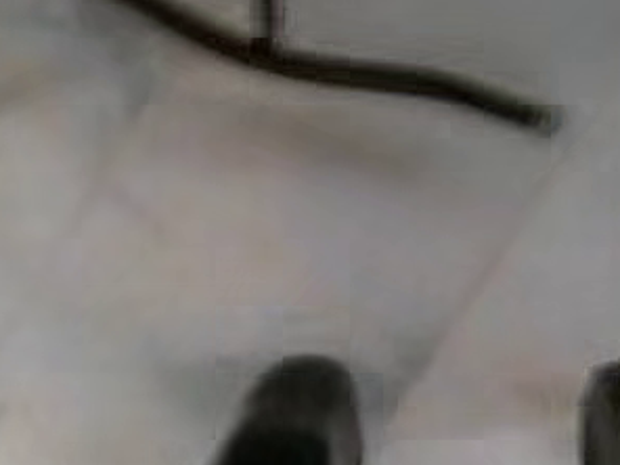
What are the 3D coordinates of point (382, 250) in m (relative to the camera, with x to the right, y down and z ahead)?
(0.059, 0.016, 0.690)

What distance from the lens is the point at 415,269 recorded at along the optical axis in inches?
26.77

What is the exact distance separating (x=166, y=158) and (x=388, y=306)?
0.24m

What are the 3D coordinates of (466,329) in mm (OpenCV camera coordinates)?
(123, 78, 658)

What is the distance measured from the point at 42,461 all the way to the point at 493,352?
0.37 meters

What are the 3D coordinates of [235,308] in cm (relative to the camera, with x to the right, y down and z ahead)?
(-6.1, 6.4, 69.3)

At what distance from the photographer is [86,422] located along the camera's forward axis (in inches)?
26.93

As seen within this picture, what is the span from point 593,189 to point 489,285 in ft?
0.39

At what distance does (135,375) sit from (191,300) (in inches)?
3.03

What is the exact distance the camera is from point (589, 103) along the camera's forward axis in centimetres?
72.2

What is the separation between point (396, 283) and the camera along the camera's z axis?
67.9 cm

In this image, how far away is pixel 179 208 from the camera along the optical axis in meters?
0.73

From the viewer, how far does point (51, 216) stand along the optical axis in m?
0.75

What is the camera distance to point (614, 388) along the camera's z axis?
92 millimetres

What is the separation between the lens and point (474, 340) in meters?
0.65

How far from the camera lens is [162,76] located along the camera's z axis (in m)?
0.78
